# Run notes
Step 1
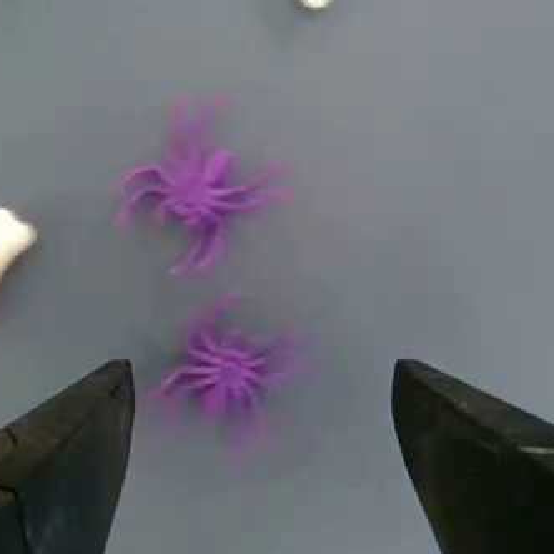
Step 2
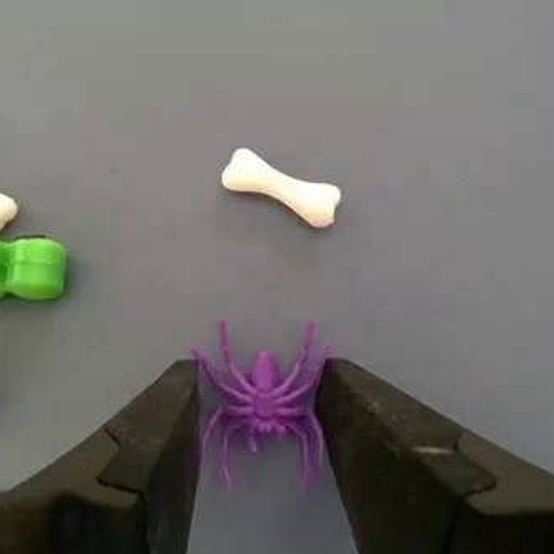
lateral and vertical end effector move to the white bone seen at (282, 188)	Right: 0.3 cm, up: 3.8 cm.
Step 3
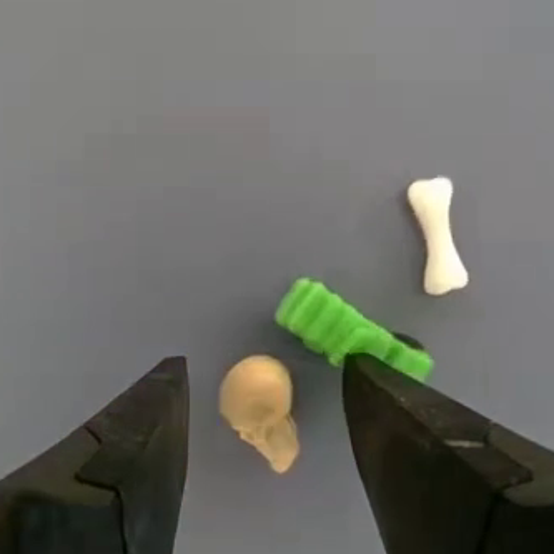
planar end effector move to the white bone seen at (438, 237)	Right: 3.9 cm, up: 2.6 cm.
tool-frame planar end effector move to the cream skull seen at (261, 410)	Left: 0.1 cm, down: 0.5 cm.
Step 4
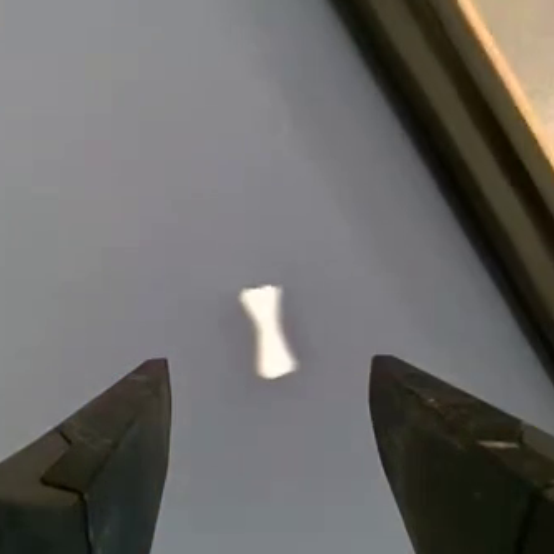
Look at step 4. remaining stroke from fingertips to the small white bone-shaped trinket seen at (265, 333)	4.5 cm.
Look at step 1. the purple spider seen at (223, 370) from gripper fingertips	1.3 cm.
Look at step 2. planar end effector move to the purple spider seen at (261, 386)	Left: 0.1 cm, up: 0.4 cm.
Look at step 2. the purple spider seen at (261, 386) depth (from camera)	10.3 cm.
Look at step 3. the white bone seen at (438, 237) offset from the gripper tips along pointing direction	2.1 cm.
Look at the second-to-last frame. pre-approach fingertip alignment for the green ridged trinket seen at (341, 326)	Right: 1.5 cm, up: 1.1 cm.
